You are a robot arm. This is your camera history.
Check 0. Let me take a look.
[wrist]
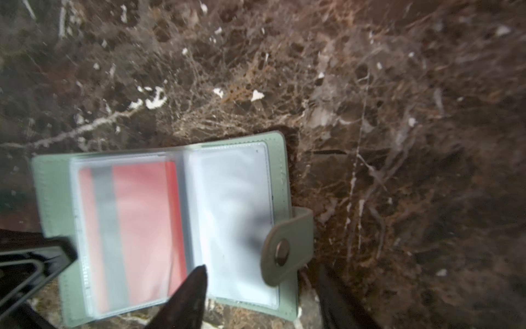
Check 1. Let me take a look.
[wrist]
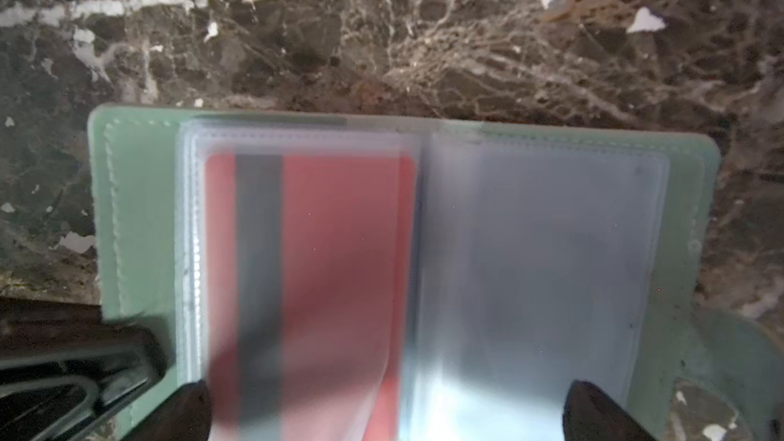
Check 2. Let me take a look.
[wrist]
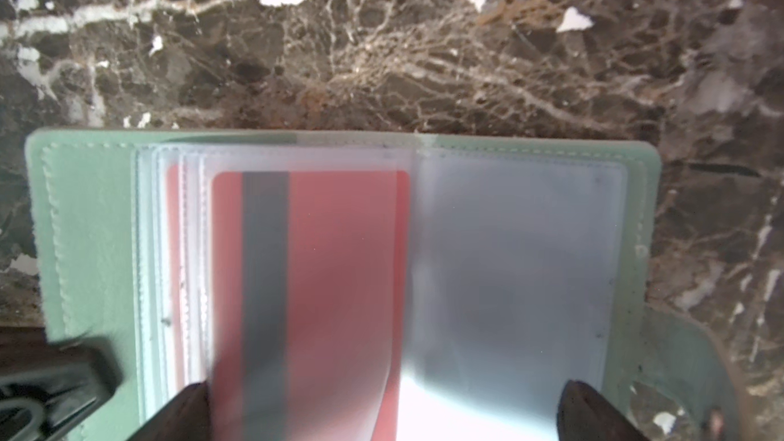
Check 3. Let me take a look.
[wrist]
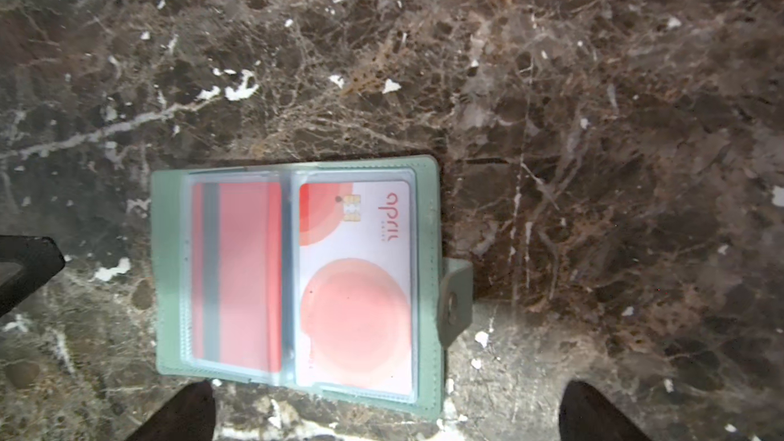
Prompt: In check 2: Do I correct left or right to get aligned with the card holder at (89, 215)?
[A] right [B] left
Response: [B]

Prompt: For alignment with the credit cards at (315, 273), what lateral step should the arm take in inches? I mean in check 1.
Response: 0.7 inches left

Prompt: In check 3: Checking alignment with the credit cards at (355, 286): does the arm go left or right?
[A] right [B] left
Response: [B]

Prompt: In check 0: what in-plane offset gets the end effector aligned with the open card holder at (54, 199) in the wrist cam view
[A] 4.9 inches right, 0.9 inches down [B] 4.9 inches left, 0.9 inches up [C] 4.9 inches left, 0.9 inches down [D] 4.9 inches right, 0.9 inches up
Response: [B]

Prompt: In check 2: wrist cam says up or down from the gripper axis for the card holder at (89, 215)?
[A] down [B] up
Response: [B]

